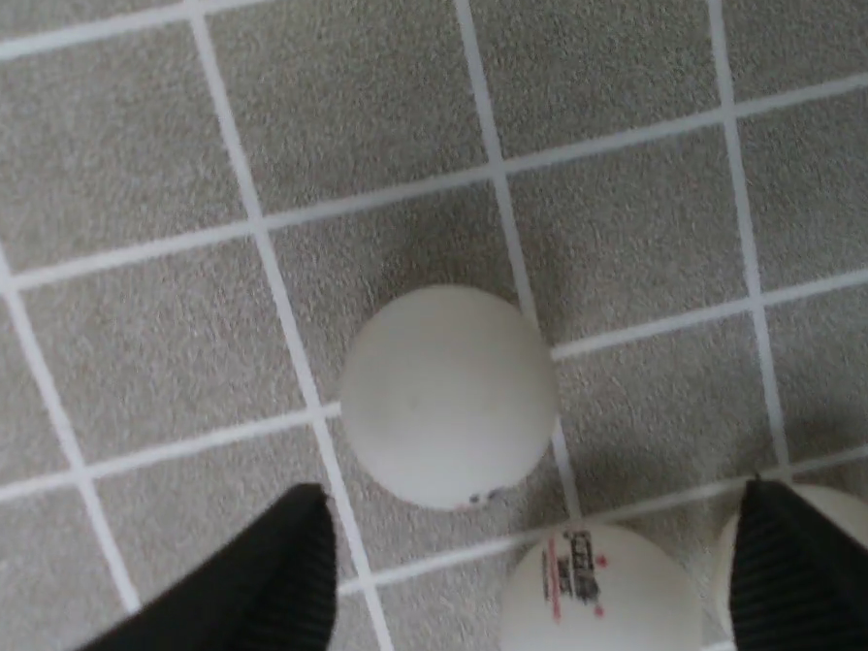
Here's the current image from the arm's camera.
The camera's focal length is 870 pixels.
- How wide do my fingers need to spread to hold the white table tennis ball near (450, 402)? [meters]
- 0.038 m
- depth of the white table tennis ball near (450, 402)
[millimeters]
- 146 mm
